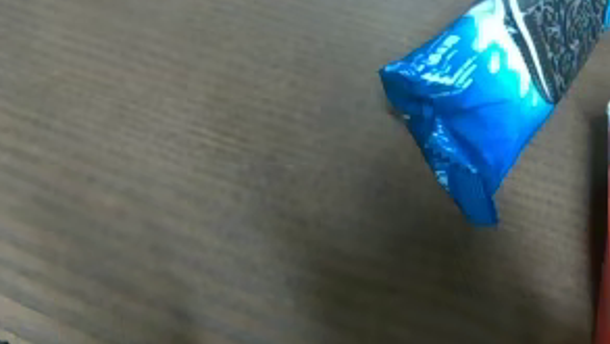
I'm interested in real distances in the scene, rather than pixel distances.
distance from the spot at <232, 238> to the spot at <386, 251> is roughly 0.046 meters
The distance separating the spot at <606, 1> and the spot at <223, 201> is roughly 0.132 meters.
The spot at <234, 305> lies at a distance from the spot at <394, 199> of about 0.059 meters.
The camera is separated from the spot at <606, 1> by 0.202 meters.
By my estimate, the spot at <386, 251> is 0.201 meters from the camera.
